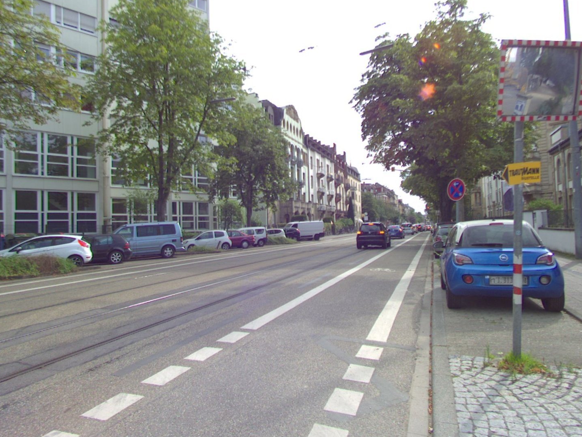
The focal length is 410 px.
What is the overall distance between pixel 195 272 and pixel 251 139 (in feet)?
60.2

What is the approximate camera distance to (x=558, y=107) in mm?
3872

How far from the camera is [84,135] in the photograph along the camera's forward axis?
27.5 metres

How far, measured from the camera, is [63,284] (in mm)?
14218

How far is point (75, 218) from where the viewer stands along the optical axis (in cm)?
2680

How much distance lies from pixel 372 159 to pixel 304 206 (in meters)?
36.0

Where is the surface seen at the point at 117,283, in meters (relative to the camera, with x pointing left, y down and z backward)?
(6.13, 2.25, -14.14)

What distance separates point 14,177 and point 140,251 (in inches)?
419

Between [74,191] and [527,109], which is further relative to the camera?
[74,191]

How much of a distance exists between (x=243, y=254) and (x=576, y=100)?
91.4 feet

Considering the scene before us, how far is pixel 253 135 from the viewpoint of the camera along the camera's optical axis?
34511 mm

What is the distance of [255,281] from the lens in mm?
13173

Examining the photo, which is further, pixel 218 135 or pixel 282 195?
pixel 282 195

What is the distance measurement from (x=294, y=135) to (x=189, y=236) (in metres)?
32.0

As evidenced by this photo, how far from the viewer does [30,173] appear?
28.9 m

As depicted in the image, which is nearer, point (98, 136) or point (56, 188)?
point (56, 188)

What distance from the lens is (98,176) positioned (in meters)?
28.1

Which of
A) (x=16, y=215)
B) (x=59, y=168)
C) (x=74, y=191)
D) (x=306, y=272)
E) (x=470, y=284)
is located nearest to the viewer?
(x=470, y=284)

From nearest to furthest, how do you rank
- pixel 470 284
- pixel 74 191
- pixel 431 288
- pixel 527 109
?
pixel 527 109, pixel 470 284, pixel 431 288, pixel 74 191

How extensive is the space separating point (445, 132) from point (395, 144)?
1943cm

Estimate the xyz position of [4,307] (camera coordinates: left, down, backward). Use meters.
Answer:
(6.99, 2.12, -9.64)

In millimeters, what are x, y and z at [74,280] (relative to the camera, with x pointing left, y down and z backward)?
(8008, 2227, -14732)

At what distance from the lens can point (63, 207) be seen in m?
29.3
